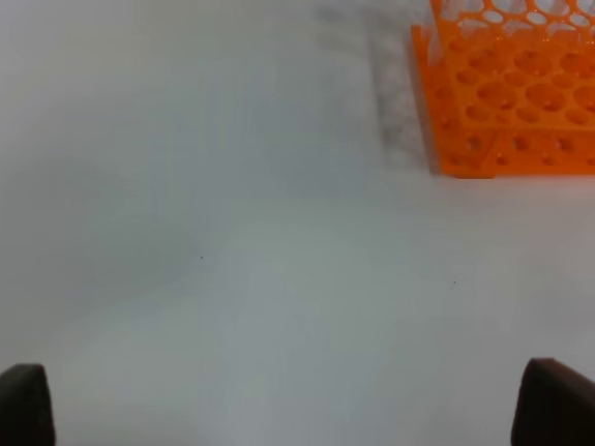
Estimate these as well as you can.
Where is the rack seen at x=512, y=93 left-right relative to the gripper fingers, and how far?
16.9 centimeters right.
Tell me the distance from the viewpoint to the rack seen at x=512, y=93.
44.3 centimeters.
